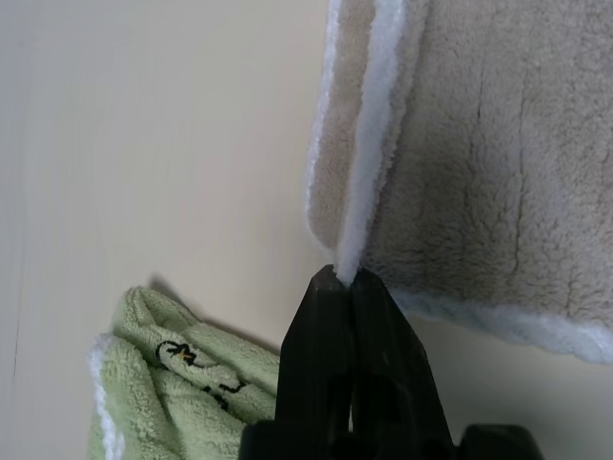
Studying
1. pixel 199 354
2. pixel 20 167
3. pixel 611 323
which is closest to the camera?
pixel 611 323

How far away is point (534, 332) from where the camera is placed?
0.120 m

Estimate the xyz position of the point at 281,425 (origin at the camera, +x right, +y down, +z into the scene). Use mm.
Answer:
(-4, 30, 60)

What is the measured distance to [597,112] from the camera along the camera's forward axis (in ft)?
0.356

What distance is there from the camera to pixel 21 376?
0.333 meters

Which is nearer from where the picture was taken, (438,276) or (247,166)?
(438,276)

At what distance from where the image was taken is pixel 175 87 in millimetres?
215

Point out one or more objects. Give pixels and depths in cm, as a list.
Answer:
- light green towel [177,401]: 14.4 cm

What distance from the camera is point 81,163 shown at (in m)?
0.265

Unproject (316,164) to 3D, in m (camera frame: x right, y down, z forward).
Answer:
(0.004, -0.026, 0.161)

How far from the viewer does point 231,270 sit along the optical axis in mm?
202

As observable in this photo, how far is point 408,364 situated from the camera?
7.8 centimetres

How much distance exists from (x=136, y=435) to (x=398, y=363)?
0.113 m

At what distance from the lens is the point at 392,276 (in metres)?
0.135

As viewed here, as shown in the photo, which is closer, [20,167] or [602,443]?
[602,443]

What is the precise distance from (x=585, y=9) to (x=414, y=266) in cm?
9.0

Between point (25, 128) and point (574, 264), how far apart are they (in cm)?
36.1

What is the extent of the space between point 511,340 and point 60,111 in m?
0.306
